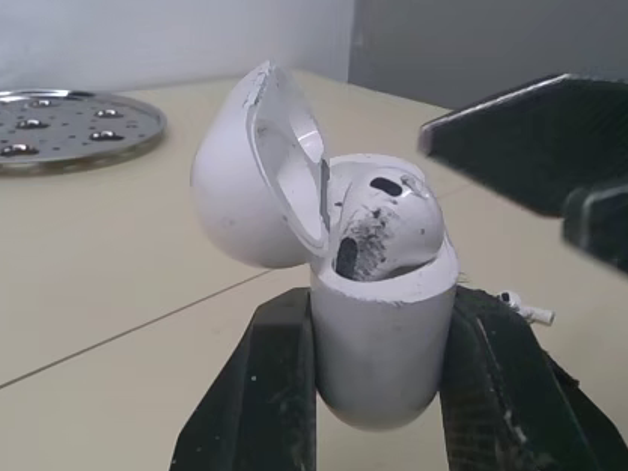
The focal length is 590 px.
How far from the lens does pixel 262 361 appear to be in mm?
69

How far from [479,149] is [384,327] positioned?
4.8cm

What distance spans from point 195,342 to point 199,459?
6.50 inches

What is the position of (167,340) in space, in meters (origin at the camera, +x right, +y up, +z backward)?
(-0.055, -0.040, -0.224)

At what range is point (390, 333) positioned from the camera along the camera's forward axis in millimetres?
73

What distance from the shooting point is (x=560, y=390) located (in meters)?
0.065

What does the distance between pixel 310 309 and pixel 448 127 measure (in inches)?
1.77

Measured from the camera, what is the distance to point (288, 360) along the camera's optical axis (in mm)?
69

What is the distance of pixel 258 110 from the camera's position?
0.075 meters

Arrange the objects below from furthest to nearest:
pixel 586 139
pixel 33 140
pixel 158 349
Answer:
pixel 33 140 > pixel 158 349 > pixel 586 139

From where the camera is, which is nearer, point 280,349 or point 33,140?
point 280,349

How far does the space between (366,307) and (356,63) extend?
807 mm

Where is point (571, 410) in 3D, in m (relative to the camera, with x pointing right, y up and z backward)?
(0.028, -0.019, -0.063)

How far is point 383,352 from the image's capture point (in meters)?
0.075

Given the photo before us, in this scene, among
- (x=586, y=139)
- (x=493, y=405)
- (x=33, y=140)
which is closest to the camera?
(x=493, y=405)

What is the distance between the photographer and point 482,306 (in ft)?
0.258

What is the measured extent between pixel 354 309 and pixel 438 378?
0.019m

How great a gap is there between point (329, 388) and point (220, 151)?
3.5 centimetres

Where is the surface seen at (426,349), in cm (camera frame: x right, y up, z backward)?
(1.5, -1.5, -7.6)

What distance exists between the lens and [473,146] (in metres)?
0.106

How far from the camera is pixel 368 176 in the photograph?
7.9 centimetres

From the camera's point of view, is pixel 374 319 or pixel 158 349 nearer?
pixel 374 319

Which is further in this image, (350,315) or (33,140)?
(33,140)
